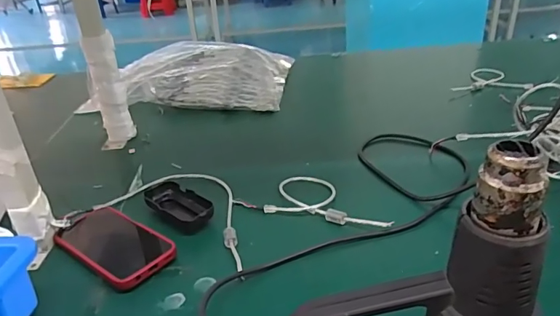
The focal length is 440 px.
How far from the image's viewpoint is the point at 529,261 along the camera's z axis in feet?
0.876

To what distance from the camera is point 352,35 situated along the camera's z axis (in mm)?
2166

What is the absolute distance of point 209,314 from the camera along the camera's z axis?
45.8cm

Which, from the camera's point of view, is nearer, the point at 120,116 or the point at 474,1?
the point at 120,116

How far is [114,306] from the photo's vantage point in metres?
0.474

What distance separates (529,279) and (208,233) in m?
0.391

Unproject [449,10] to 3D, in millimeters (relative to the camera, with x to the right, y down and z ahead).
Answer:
(678, -591, 1784)

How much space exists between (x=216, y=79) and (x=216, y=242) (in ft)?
1.611

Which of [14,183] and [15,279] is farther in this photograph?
[14,183]

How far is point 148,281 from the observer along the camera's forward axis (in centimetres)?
50.8

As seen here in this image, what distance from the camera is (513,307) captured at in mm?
285

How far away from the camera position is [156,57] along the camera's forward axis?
116.4cm

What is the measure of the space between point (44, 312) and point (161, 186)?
0.227 m

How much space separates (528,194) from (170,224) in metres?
0.453

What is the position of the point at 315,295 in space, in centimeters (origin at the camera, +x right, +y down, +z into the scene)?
(3.9, 15.0, 48.7)

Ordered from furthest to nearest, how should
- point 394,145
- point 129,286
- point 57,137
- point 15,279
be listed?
point 57,137 → point 394,145 → point 129,286 → point 15,279

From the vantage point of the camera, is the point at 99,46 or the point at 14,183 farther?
the point at 99,46

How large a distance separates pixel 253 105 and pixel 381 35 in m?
1.177

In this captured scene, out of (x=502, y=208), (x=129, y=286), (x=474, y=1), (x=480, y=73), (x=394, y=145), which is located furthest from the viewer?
(x=474, y=1)

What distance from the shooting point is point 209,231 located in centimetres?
57.8

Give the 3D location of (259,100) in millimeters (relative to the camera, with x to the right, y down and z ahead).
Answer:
(-42, -118, 905)

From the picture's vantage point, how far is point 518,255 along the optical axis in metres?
0.262

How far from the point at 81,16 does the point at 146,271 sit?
46.3 centimetres
